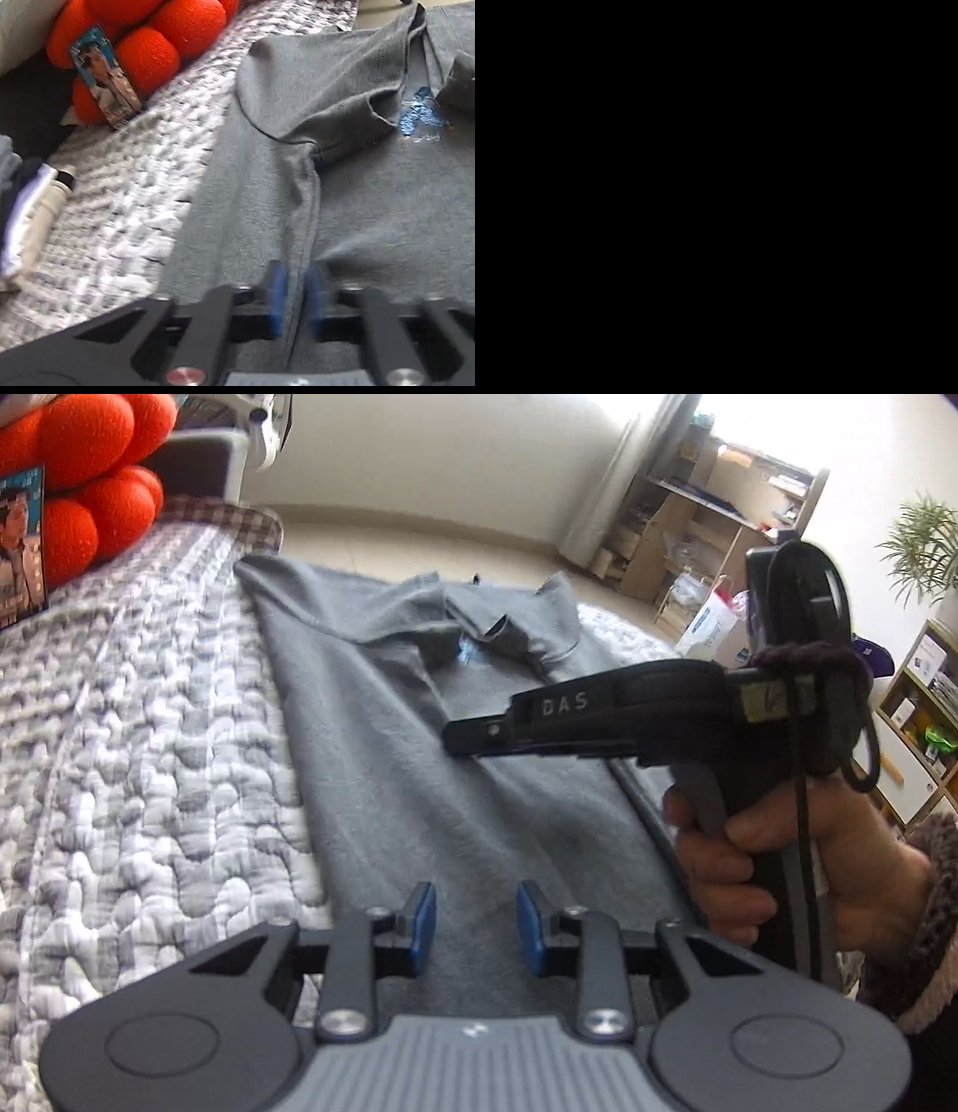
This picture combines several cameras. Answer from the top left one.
How far is the grey shirt @ <413, 199> from me, looking through this camera?
A) 56.9 cm
B) 15.8 cm
C) 30.0 cm
D) 107.8 cm
Answer:
B) 15.8 cm
From the camera, how far is the point at <359, 241>?
A) 8.5 cm
B) 30.8 cm
C) 16.2 cm
Answer:
C) 16.2 cm
Give the depth of the point at <152, 178> relative to the camera.
A) 10.5 cm
B) 18.6 cm
C) 33.1 cm
Answer:
C) 33.1 cm
how far away is the point at <53, 237> from the camera in this shot
A) 63.8 cm
B) 44.8 cm
C) 129.0 cm
D) 90.7 cm
Answer:
B) 44.8 cm
Next, the distance between the grey shirt @ <413, 199> and the point at <138, 237>.
A) 40.5 cm
B) 19.6 cm
Answer:
B) 19.6 cm
Distance of the point at <68, 85> from the lens?
A) 34.4 cm
B) 73.2 cm
C) 155.8 cm
Answer:
B) 73.2 cm
Estimate the distance between the camera and the point at <341, 132>.
A) 19.8 cm
B) 13.2 cm
Answer:
A) 19.8 cm
distance from camera to the point at <226, 25>?
A) 61.5 cm
B) 39.0 cm
C) 96.8 cm
D) 152.5 cm
Answer:
A) 61.5 cm
